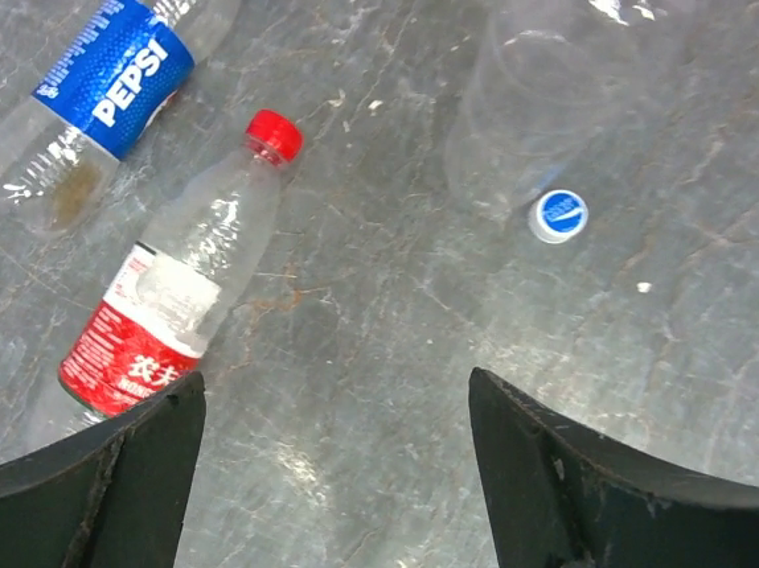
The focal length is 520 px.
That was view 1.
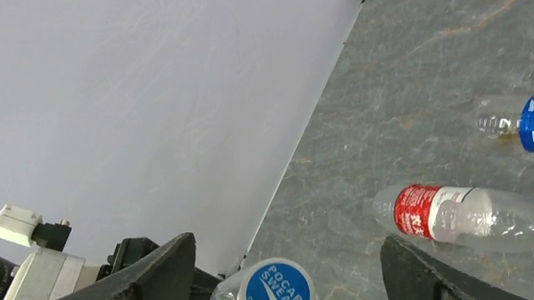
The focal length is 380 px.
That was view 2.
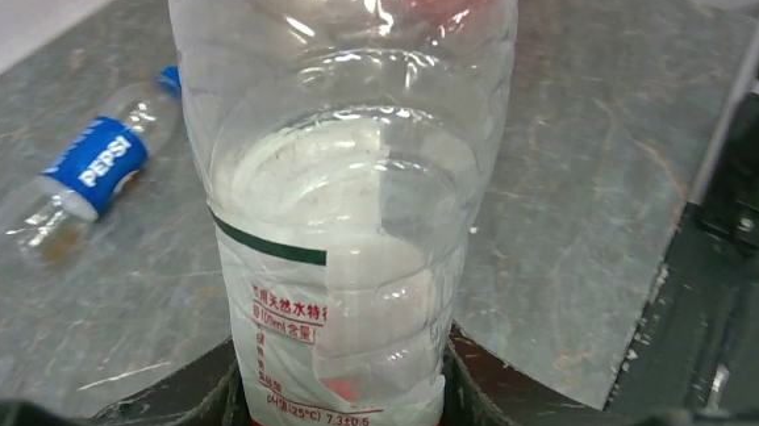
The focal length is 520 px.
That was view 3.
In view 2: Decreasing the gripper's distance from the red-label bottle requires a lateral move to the right.
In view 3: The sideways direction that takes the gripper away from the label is right.
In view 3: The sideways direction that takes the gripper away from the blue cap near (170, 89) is right.
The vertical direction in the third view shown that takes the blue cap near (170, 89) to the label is down.
